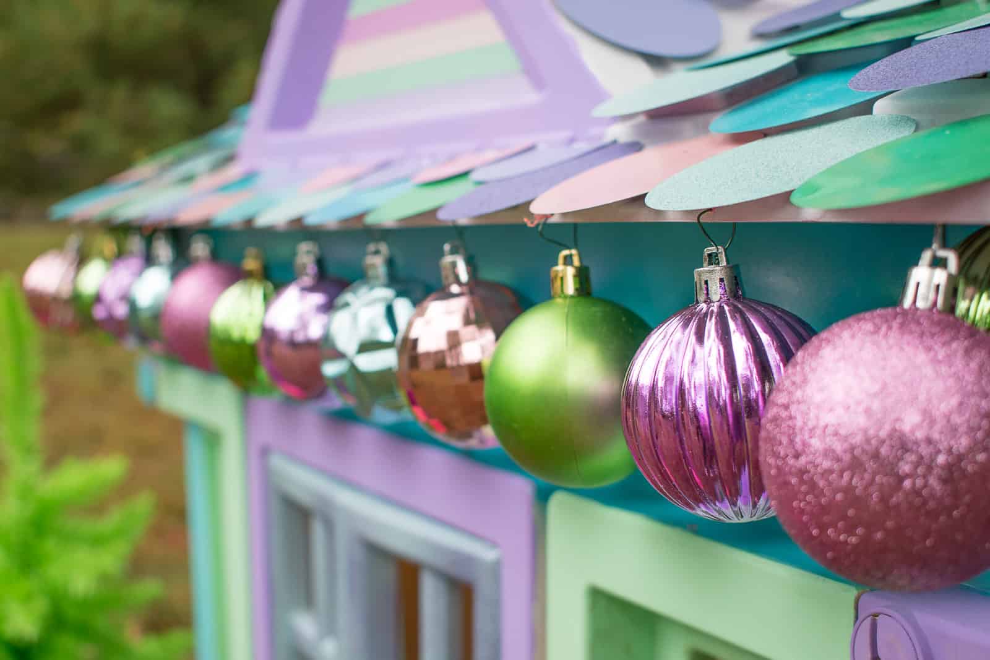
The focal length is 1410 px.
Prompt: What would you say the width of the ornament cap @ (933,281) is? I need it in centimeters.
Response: 1.3 cm

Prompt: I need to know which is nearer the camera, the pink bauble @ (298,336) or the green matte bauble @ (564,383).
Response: the green matte bauble

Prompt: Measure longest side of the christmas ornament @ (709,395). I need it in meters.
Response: 0.073 m

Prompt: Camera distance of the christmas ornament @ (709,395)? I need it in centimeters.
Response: 38.0 cm

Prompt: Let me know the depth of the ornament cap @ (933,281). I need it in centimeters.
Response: 34.9 cm

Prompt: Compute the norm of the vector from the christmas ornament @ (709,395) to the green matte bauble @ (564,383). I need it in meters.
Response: 0.063 m

